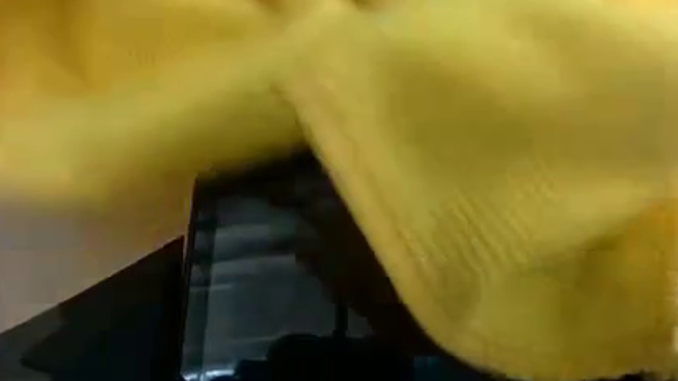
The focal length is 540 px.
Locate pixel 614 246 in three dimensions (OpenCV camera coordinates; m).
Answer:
(0.040, 0.008, 0.078)

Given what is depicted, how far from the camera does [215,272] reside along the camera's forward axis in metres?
0.092

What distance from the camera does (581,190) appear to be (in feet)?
0.253

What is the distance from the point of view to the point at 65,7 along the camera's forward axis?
11.1cm

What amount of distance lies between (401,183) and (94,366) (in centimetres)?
4.6

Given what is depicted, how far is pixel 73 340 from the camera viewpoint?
0.219 ft

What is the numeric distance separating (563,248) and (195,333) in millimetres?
58

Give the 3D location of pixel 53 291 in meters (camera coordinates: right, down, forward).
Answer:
(-0.053, 0.019, 0.102)

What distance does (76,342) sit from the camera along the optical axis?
0.217 ft

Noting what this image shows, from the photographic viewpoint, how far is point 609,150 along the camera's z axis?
0.078 meters

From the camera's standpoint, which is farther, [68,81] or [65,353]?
[68,81]

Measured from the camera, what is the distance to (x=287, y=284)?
0.302 ft

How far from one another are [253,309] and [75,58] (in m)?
0.065

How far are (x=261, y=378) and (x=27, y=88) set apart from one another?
74mm

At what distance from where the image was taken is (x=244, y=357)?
88 mm

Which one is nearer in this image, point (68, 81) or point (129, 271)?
point (129, 271)

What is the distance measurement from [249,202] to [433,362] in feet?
0.136

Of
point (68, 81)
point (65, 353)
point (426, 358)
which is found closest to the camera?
point (65, 353)

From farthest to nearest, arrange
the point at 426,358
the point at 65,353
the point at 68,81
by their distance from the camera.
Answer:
1. the point at 68,81
2. the point at 426,358
3. the point at 65,353

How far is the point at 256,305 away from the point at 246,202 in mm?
18

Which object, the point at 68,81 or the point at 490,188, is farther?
the point at 68,81

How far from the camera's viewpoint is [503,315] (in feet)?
0.251

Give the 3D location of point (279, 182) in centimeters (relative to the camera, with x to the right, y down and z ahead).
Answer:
(-1.1, -0.2, 9.7)
